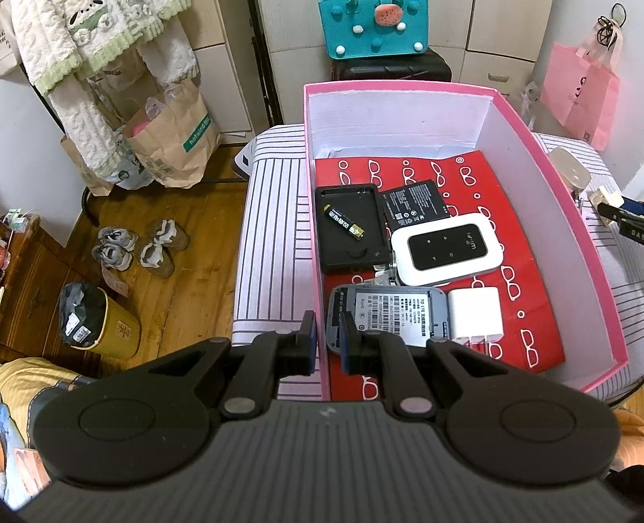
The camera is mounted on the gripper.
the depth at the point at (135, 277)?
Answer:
1.027 m
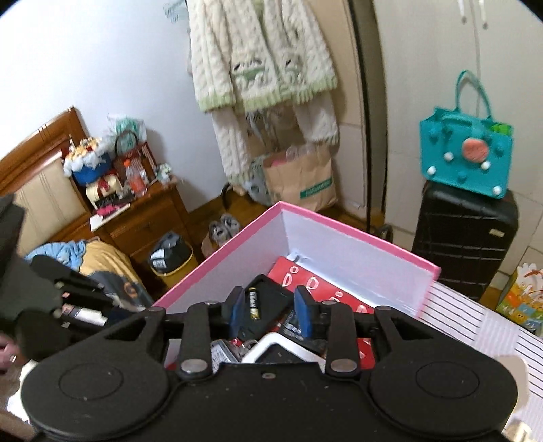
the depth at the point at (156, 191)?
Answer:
1.028 m
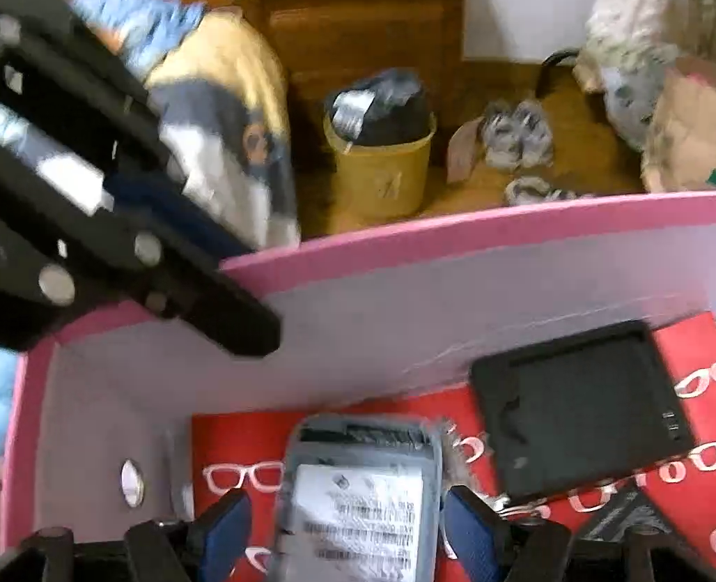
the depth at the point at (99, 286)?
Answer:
0.096 m
